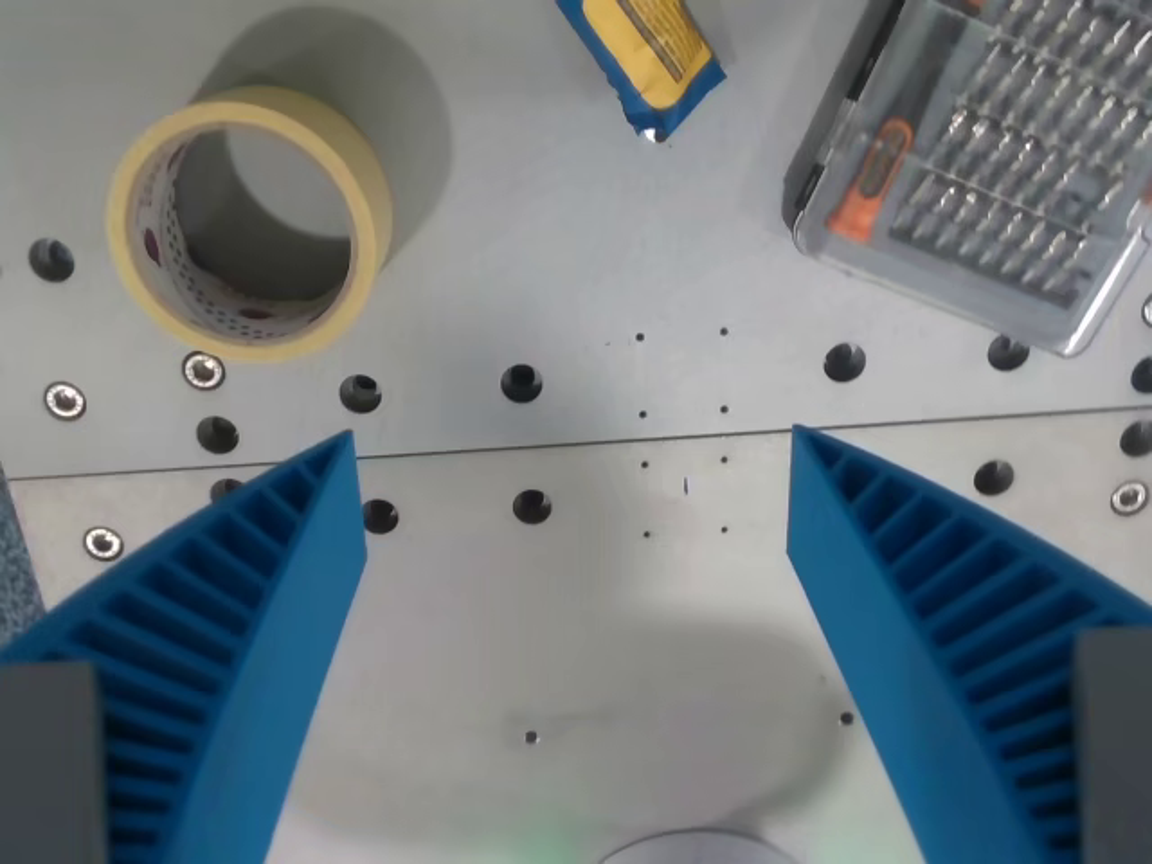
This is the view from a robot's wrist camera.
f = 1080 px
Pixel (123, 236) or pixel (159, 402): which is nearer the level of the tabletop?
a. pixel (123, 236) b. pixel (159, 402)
b

